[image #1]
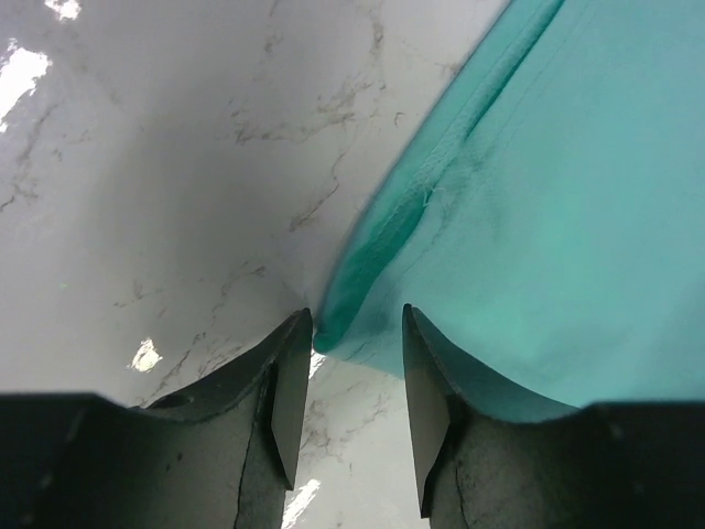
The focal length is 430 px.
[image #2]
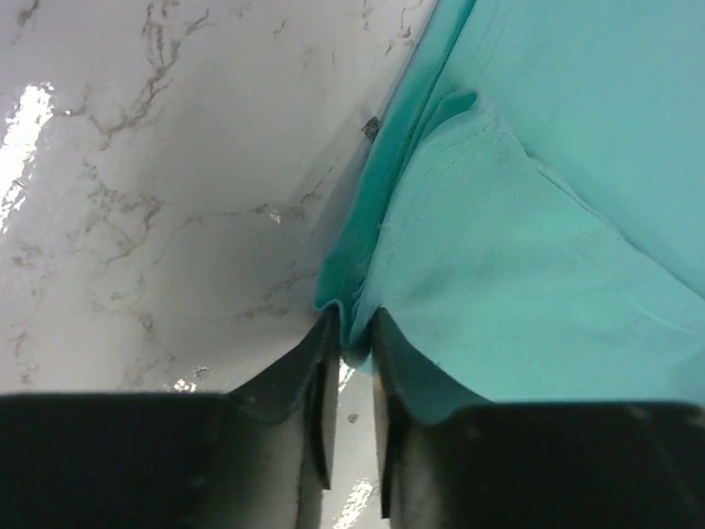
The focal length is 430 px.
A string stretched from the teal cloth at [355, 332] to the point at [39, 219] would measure 3.6 in.
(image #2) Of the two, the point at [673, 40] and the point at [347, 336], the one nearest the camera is the point at [347, 336].
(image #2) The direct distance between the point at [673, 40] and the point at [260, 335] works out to 8.0 in.
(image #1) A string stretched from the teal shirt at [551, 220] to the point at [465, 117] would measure 2.8 in.
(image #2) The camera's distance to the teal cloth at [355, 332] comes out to 5.5 in.
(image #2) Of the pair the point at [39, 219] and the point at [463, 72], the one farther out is the point at [463, 72].
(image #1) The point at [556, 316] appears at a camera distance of 8.6 in.
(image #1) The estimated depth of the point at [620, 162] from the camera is 7.7 in.
